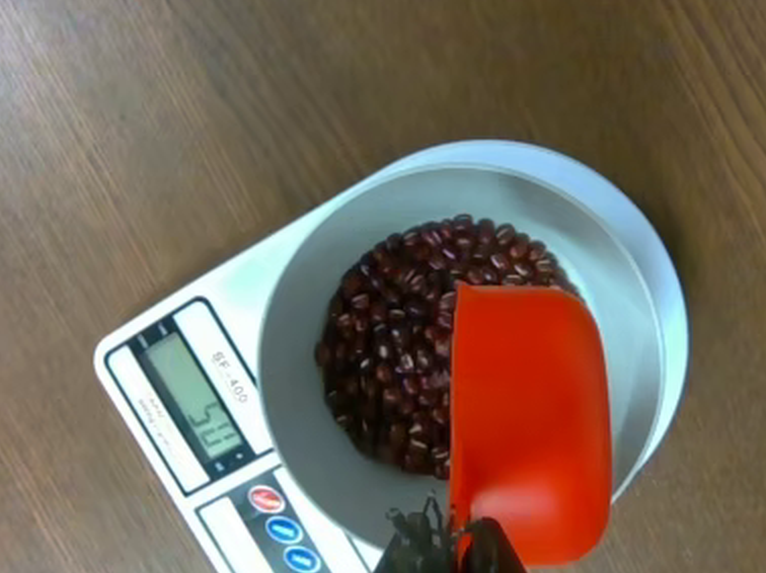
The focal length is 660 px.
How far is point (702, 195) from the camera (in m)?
0.27
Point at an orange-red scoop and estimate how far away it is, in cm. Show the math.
Pixel: (531, 393)
Opposite edges: (530, 288), (530, 563)
Apparent size = 563 - 288 = 275 px
Actual size ≈ 4.8 cm
Depth = focal length × actual size / apparent size = 660 × 4.8 / 275 = 11.5 cm
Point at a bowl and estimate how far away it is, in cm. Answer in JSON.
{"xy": [351, 484], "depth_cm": 21.4}
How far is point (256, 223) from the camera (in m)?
0.28
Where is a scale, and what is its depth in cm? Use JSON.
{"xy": [292, 563], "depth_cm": 27.1}
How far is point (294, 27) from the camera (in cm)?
27.0
